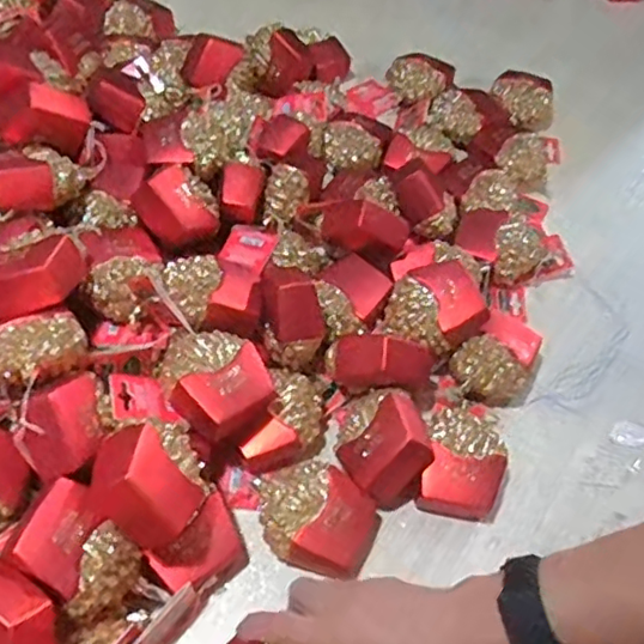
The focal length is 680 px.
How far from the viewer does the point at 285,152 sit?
707 millimetres

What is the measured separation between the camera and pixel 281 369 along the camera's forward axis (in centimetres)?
58.4

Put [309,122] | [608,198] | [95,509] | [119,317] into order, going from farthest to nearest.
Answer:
[608,198]
[309,122]
[119,317]
[95,509]

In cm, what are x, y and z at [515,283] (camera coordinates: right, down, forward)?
(20.3, -4.1, 71.4)

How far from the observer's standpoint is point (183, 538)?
18.93 inches

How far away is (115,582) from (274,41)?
0.641 meters

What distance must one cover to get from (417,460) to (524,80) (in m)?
0.598

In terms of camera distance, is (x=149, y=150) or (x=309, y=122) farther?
(x=309, y=122)

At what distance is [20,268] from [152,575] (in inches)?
9.60

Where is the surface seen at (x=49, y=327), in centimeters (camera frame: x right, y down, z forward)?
(-19.9, 0.4, 49.6)

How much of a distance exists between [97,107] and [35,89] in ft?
0.269

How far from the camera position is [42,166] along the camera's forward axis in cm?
57.1

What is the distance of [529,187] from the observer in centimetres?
79.8

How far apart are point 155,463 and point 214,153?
0.346 m

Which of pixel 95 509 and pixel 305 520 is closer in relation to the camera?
pixel 95 509

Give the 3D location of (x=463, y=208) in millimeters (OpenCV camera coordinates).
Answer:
(151, -120, 723)

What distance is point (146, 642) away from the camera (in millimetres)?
466

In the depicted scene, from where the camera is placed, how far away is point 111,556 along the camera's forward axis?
44.2 cm

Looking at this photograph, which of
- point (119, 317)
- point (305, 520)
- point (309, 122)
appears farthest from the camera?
point (309, 122)

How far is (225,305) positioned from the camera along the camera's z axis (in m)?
0.557

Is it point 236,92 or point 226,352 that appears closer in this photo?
point 226,352

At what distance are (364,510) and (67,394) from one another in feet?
0.764

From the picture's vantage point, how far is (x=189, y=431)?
521mm
